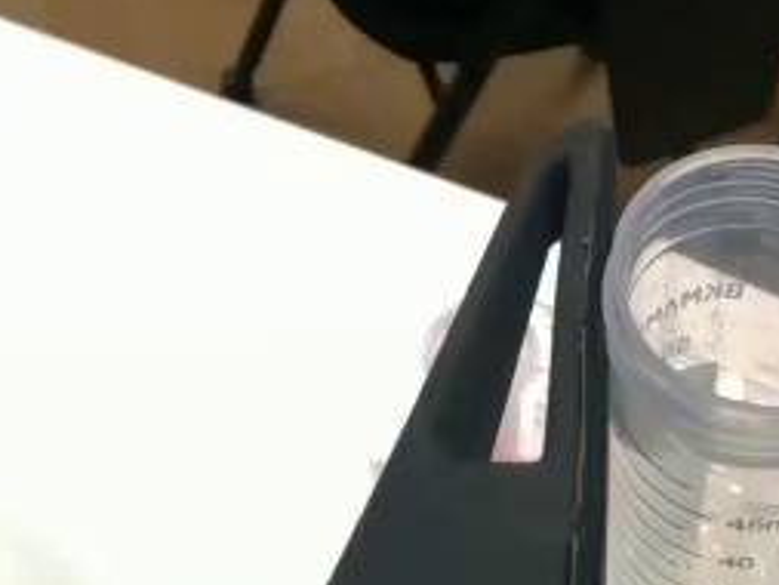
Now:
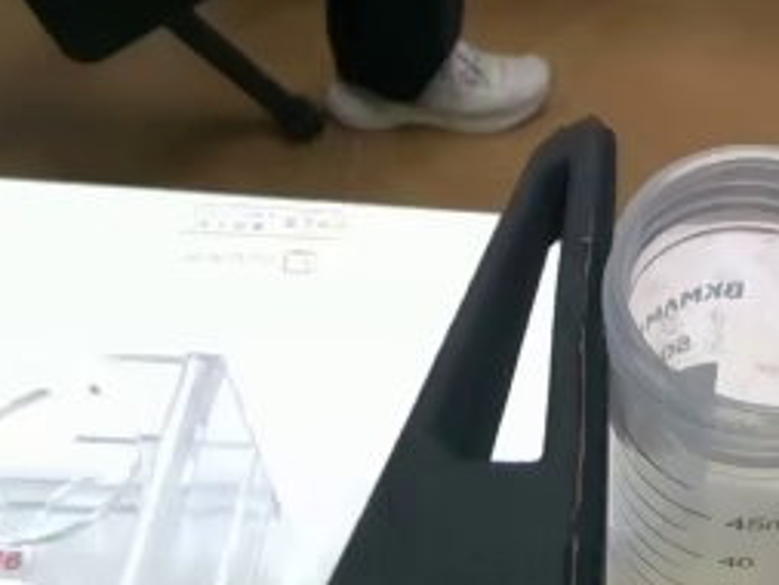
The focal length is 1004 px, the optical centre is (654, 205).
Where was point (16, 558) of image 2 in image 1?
out of view
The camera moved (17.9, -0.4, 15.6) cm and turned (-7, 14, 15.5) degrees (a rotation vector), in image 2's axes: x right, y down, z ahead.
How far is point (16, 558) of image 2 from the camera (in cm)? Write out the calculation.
In image 1: out of view, so can't triangulate
Estimated depth: about 17.0 cm
